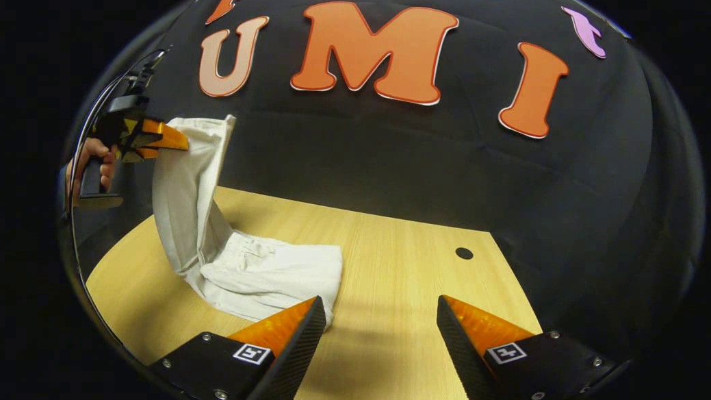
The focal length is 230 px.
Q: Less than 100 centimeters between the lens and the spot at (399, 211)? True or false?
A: True
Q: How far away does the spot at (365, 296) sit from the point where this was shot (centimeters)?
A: Around 40.0 centimeters.
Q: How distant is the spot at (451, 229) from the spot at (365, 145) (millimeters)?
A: About 411 millimeters apart.
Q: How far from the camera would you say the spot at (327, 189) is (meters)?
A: Depth: 0.676 meters.
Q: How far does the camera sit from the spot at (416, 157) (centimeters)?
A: Roughly 53.9 centimeters.
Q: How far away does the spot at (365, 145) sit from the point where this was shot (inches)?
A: 21.7 inches from the camera.
